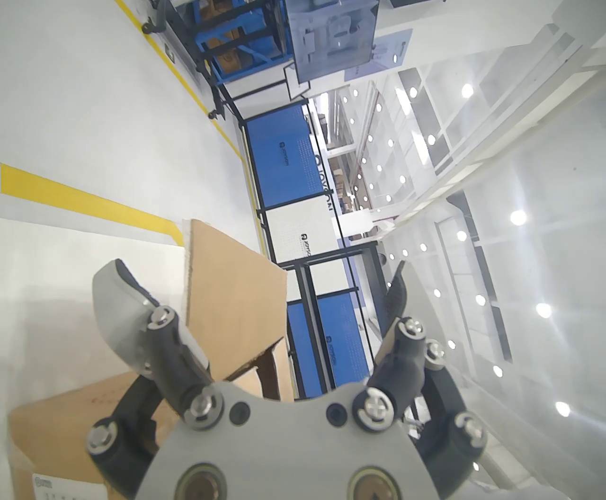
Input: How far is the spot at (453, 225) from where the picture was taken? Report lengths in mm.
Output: 4969 mm
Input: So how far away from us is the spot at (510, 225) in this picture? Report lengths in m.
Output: 3.950 m
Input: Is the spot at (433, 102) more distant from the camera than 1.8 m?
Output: yes
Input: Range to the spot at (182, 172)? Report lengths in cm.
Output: 165.4 cm
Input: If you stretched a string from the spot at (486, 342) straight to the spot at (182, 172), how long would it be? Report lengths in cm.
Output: 605.8 cm
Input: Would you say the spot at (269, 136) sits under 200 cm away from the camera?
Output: no
